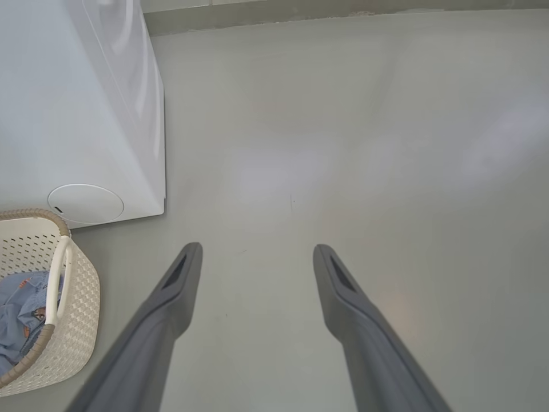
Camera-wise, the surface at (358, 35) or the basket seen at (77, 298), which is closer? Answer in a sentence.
I'd say the basket seen at (77, 298).
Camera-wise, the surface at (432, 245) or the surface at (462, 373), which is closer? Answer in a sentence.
I'd say the surface at (462, 373).
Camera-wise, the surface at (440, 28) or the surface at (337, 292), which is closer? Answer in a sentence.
I'd say the surface at (337, 292).
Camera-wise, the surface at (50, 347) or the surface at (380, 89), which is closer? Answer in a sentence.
I'd say the surface at (50, 347).
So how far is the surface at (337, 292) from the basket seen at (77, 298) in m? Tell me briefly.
Best guess: 0.360 metres.
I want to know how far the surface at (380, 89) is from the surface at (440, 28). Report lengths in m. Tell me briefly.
Approximately 0.420 metres.
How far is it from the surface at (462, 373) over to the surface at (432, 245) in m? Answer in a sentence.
That's roughly 0.187 metres.
